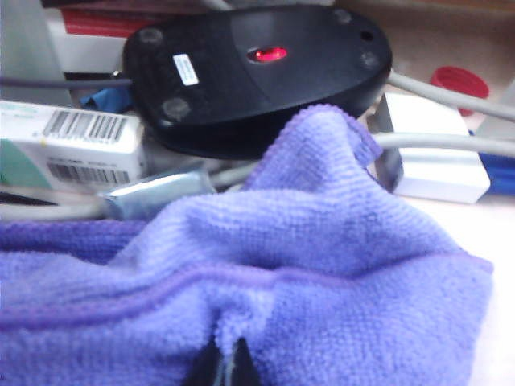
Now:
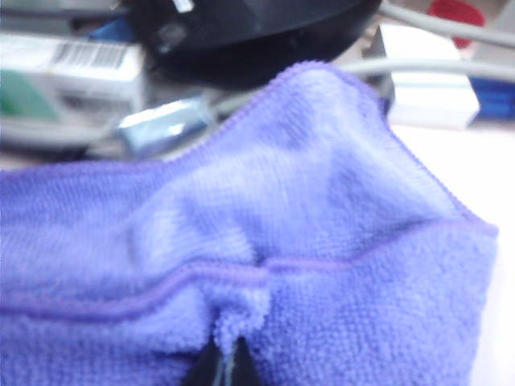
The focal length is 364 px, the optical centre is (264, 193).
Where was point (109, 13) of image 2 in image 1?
[108, 82]
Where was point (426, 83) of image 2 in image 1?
[435, 157]
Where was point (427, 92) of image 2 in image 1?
[436, 167]
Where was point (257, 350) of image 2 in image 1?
moved
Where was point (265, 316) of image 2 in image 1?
moved
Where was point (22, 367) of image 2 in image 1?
out of view
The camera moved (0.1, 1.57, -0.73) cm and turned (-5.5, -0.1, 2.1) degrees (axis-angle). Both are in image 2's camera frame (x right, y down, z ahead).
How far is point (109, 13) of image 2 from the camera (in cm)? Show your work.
In image 1: (108, 82)
Lens distortion: small
With the camera's turn undone = (108, 82) rotated by (5.5, 0.1, -2.1) degrees = (99, 49)
Shift in y = 49 - 13 = 36 px
Pixels from centre = 49 - 193 = -144 px
Depth = (focal length * move down - pixels from centre * move ahead) / shift = (364 * 1.57 - (-144) * (-0.73)) / 36 = (571.48 - 105.12) / 36 = 466.36 / 36 = 13.0 cm
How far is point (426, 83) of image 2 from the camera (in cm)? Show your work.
In image 1: (435, 157)
Lens distortion: small
With the camera's turn undone = (435, 157) rotated by (5.5, 0.1, -2.1) degrees = (436, 115)
Shift in y = 115 - 83 = 32 px
Pixels from centre = 115 - 193 = -78 px
Depth = (focal length * move down - pixels from centre * move ahead) / shift = (364 * 1.57 - (-78) * (-0.73)) / 32 = (571.48 - 56.94) / 32 = 514.54 / 32 = 16.1 cm
